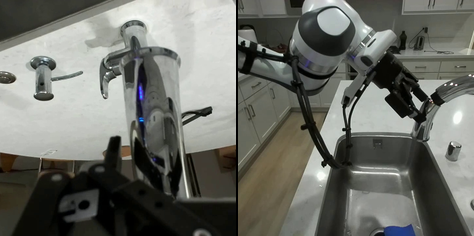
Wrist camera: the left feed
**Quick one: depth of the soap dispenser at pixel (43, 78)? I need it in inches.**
19.5

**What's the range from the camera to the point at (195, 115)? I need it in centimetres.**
89.8

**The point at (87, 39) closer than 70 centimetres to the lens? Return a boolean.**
true

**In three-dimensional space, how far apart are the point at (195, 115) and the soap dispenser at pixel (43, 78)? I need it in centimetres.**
60.3

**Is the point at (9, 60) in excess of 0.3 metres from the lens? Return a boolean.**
true

